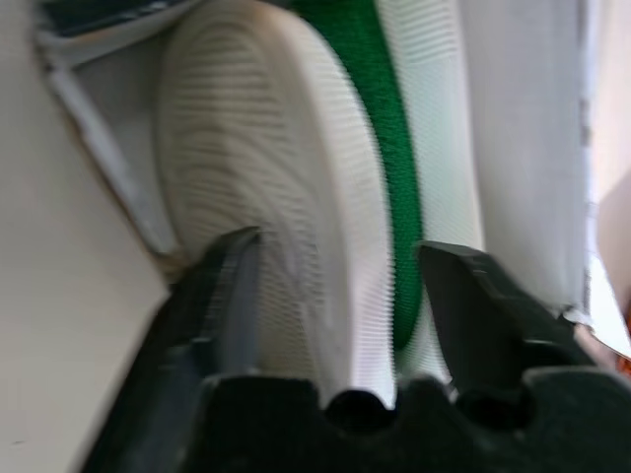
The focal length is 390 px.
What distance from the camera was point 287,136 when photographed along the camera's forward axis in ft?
0.276

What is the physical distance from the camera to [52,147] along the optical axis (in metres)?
0.090

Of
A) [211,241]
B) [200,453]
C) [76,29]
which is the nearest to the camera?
[200,453]

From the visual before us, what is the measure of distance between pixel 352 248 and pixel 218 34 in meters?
0.054

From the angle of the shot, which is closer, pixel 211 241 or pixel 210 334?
pixel 210 334

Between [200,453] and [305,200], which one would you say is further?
[305,200]

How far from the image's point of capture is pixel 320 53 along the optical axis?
79 millimetres

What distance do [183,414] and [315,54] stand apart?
0.070 m

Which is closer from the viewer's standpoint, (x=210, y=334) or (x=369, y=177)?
(x=210, y=334)

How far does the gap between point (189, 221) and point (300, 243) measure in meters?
0.033

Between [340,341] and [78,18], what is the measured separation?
0.285ft

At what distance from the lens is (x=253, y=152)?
90mm

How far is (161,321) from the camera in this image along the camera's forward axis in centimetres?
6.5

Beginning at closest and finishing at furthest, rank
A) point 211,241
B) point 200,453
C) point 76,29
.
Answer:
point 200,453 < point 76,29 < point 211,241

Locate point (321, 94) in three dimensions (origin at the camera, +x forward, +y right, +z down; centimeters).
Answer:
(7.8, 0.2, -2.9)

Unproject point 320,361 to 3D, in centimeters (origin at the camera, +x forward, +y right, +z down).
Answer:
(10.4, 0.3, 3.3)

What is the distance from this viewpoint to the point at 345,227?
0.086 meters

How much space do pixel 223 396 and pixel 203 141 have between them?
0.203 feet

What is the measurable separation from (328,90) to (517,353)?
60 mm

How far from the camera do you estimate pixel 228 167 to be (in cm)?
9.4

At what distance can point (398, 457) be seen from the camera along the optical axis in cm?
4.8

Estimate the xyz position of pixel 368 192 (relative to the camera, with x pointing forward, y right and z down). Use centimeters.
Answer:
(8.9, 1.3, -1.0)

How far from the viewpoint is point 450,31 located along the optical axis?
0.103m
